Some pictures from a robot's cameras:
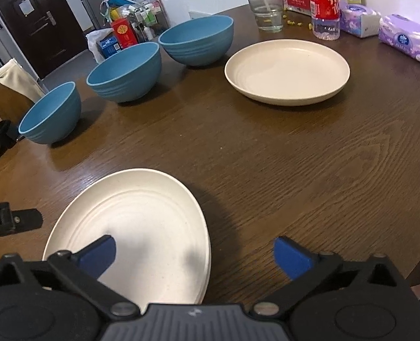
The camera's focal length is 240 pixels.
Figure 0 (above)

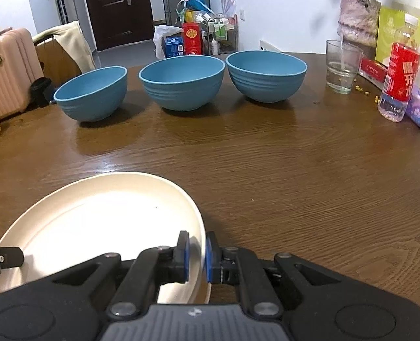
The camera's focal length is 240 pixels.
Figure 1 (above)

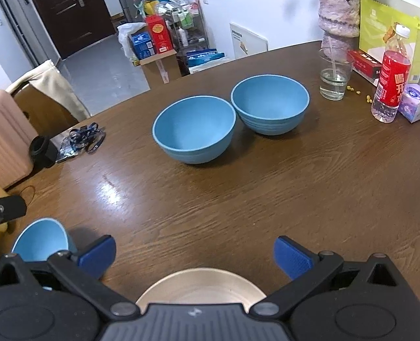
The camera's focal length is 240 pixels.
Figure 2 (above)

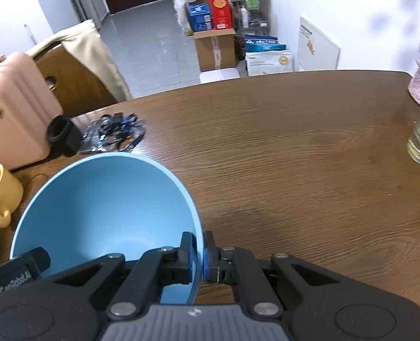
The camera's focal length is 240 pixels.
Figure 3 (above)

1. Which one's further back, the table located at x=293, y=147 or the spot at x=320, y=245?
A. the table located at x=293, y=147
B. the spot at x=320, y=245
A
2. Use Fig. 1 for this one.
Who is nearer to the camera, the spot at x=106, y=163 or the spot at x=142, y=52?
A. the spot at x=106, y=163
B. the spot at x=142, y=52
A
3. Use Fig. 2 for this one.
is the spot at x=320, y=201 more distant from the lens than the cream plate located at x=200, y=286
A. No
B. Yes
B
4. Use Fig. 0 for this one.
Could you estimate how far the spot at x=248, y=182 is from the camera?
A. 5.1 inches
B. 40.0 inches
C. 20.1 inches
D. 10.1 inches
D
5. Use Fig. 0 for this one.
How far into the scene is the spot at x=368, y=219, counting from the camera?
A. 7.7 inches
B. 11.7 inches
A
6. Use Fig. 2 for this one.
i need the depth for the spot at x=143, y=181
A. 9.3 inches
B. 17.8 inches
B
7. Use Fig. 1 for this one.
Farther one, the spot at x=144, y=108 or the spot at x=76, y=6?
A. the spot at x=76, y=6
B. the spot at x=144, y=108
A
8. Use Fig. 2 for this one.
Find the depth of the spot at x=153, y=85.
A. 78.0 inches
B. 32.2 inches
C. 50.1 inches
A
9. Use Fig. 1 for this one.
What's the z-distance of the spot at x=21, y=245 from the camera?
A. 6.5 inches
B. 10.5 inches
A
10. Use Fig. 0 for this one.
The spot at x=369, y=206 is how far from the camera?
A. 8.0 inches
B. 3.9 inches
A
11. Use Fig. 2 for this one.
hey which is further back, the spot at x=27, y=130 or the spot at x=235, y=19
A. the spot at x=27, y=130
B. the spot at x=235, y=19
B
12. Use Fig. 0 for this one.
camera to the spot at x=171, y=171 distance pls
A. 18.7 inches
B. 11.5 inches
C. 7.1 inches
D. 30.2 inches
B
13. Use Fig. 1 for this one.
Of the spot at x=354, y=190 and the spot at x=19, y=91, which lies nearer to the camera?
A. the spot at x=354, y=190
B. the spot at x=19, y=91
A
